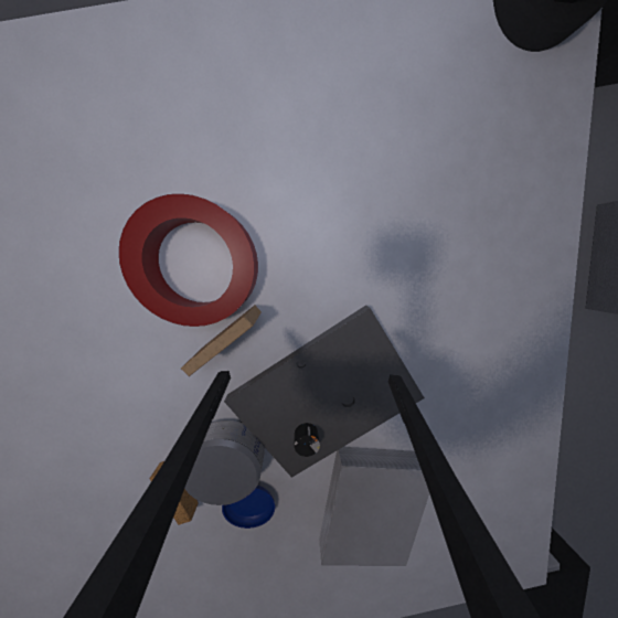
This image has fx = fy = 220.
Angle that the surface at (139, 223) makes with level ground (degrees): 0°
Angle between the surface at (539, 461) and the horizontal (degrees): 0°
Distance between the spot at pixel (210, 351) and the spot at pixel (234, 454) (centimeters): 12.0 cm
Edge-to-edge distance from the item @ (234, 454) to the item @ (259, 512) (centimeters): 0.7 cm
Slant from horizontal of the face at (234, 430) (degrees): 90°
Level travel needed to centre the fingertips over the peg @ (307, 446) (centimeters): 12.1 cm
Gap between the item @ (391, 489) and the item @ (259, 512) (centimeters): 6.7 cm
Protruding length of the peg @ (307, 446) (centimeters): 1.8 cm
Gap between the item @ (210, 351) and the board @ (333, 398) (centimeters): 5.0 cm
